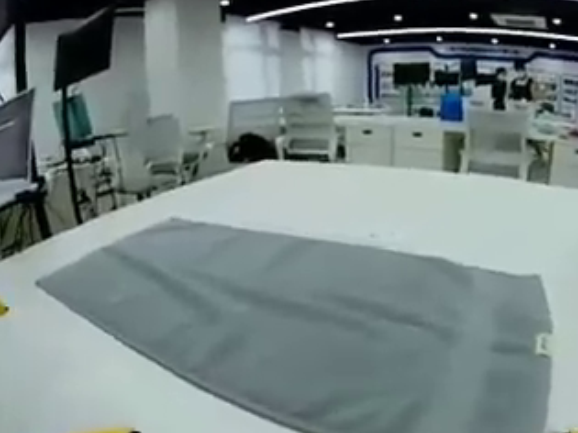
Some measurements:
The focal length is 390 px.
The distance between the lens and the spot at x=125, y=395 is 306 millimetres.
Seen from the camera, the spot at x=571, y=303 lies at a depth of 365 millimetres.
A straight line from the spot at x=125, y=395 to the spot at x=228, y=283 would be 223 millimetres long.
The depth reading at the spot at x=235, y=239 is 662 millimetres.
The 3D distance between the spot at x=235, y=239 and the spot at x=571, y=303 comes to 521 millimetres.
